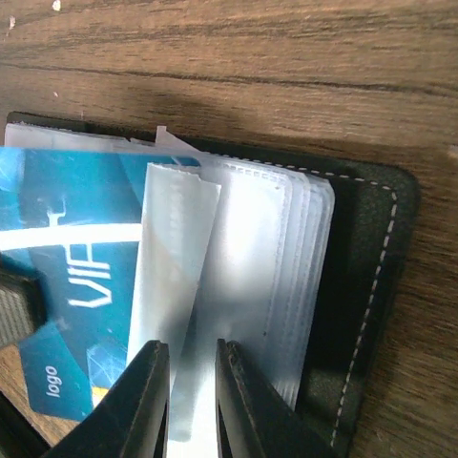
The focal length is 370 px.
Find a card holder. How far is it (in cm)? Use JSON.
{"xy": [364, 286], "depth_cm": 7.6}
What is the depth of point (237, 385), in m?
0.070
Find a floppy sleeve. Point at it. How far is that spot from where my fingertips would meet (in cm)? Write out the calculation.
Where the fingertips would meet: at (193, 363), depth ≈ 9.5 cm
Floppy sleeve: at (170, 239), depth ≈ 9.0 cm
Forward = object depth - fingertip depth = 9.0 - 9.5 = -0.5 cm
Right of the fingertips ≈ -0.6 cm
Down from the fingertips ≈ -3.2 cm
Straight-line distance = √(forward² + right² + down²) = √((-0.5)² + (-0.6)² + (-3.2)²) = 3.3 cm
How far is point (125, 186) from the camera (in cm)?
8.8
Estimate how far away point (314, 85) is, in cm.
8.0
